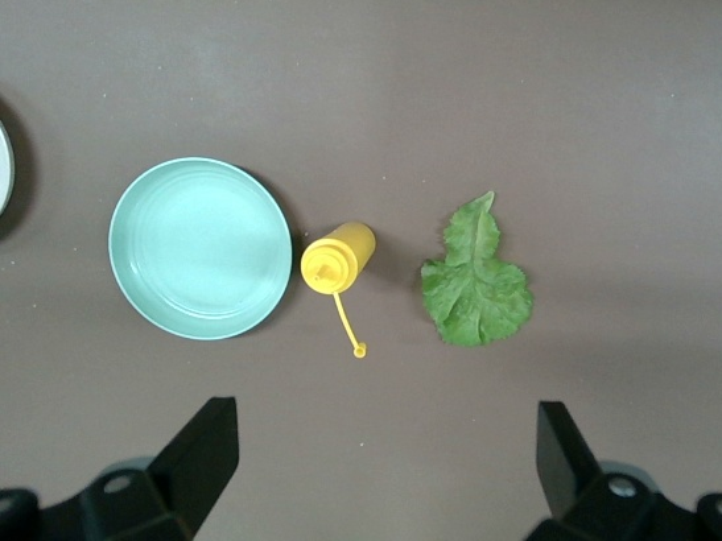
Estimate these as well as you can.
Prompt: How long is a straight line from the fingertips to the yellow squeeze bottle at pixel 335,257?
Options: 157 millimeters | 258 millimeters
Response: 258 millimeters

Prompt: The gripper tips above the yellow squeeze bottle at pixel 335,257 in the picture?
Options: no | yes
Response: no

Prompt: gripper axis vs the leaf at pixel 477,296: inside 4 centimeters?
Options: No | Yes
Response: No

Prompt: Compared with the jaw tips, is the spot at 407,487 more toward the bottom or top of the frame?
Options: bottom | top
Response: bottom

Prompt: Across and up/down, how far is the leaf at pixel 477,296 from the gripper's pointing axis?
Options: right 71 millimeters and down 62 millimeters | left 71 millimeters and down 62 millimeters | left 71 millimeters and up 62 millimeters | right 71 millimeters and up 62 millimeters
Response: right 71 millimeters and down 62 millimeters

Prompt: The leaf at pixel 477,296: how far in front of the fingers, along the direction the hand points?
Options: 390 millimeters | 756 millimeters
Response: 390 millimeters

